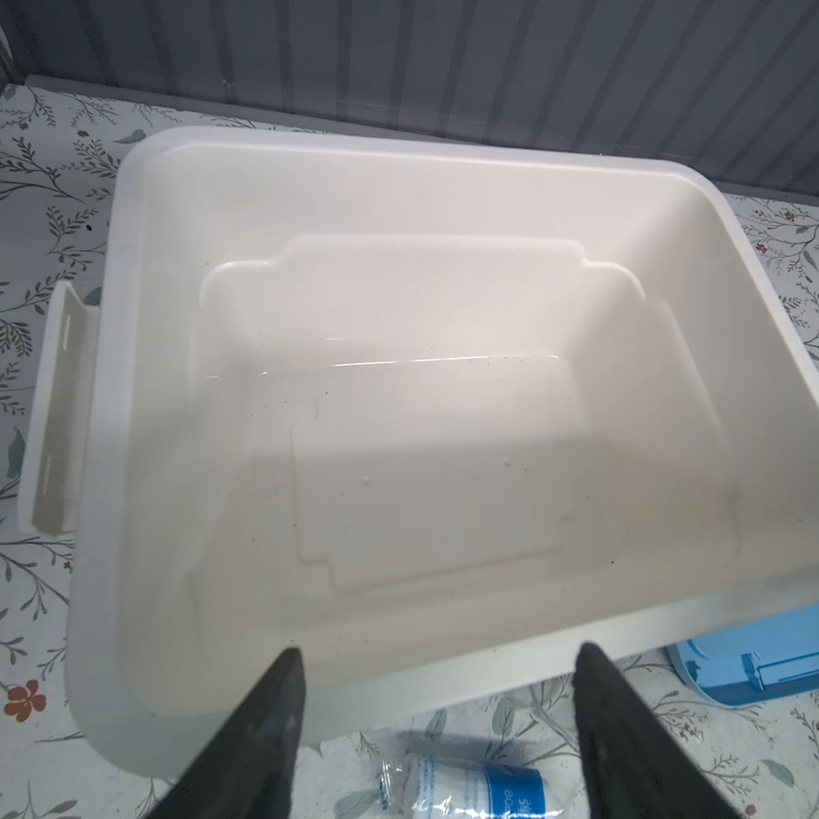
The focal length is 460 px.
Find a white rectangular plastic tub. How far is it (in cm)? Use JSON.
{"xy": [122, 425], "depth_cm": 15.8}
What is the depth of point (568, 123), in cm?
54.3
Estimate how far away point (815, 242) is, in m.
0.59
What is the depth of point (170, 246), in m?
0.22
